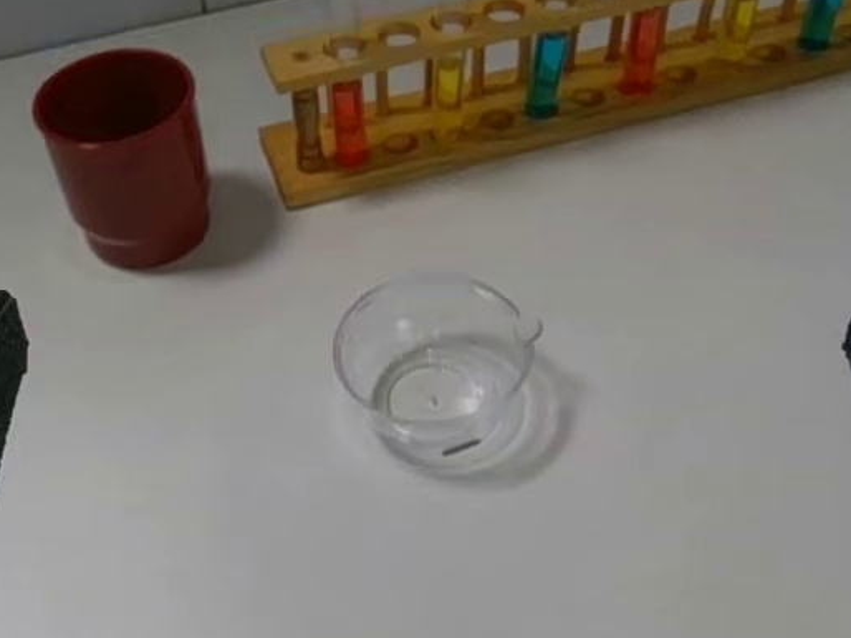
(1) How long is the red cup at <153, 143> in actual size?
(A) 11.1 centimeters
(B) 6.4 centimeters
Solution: (A)
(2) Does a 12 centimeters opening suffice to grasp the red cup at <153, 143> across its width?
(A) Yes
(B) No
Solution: (A)
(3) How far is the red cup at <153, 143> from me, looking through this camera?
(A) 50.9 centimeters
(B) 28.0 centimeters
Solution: (A)
